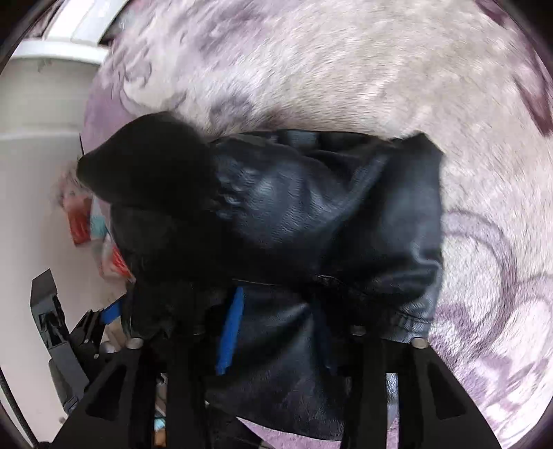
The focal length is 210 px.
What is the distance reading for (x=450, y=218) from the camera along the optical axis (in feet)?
0.671

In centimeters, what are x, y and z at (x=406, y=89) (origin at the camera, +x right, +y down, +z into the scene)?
(17.8, -19.7, 19.6)

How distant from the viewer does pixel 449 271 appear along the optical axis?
21.2 cm

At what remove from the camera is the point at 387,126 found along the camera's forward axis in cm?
22.0

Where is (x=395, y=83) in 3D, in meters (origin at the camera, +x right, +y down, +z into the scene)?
(0.165, -0.207, 0.200)

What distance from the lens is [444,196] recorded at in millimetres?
203

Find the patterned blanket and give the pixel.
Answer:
(345, 69)

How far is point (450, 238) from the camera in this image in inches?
8.18

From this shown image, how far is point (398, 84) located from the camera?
0.650ft

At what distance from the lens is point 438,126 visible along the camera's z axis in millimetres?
188

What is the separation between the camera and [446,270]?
21.4 centimetres

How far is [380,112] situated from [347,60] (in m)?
0.098
